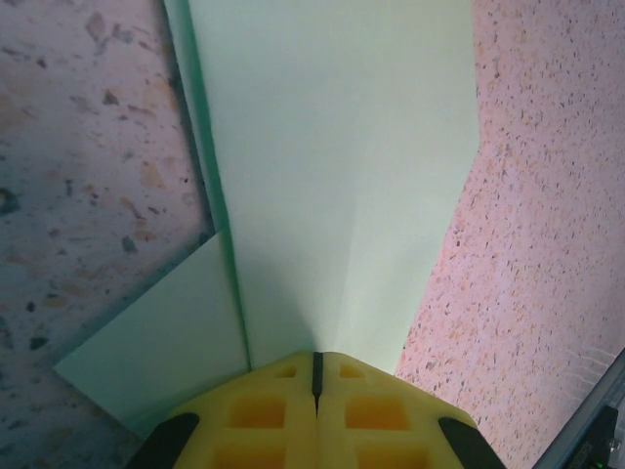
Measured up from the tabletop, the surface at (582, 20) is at 0.0 inches.
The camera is 2.6 inches above the tabletop.
